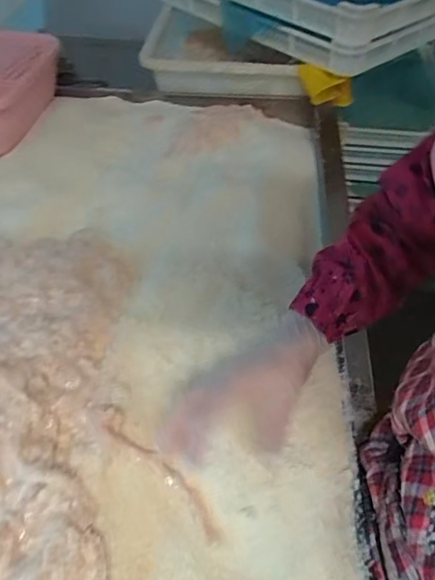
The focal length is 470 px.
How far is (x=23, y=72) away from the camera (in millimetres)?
943

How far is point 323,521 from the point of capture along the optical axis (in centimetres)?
40.6

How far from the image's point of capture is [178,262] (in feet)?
1.930

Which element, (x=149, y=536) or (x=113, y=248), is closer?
(x=149, y=536)

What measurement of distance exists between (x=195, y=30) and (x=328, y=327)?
37.38 inches

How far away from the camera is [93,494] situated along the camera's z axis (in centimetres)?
41.5

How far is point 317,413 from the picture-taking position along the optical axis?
46.6cm

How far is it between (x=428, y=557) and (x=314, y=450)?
162 mm

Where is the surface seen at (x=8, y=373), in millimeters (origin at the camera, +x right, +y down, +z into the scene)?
(-188, 75, 439)

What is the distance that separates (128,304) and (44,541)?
238mm

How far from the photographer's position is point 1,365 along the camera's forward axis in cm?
45.5

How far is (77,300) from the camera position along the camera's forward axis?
51.8 cm

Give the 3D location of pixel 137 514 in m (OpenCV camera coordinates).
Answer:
(-0.069, 0.193, 0.423)

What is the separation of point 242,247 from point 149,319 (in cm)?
16.5

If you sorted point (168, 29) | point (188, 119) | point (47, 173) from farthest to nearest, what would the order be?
1. point (168, 29)
2. point (188, 119)
3. point (47, 173)

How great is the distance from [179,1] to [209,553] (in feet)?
3.412

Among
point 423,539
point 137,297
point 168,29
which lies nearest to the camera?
point 423,539

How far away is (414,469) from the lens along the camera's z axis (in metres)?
0.335

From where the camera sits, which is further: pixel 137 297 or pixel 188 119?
pixel 188 119

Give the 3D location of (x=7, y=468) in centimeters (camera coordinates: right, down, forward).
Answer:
(-17.5, 14.8, 41.2)

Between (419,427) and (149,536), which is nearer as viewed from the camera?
(419,427)

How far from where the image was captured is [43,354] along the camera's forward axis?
1.565 feet

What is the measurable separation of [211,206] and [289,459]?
0.361 meters
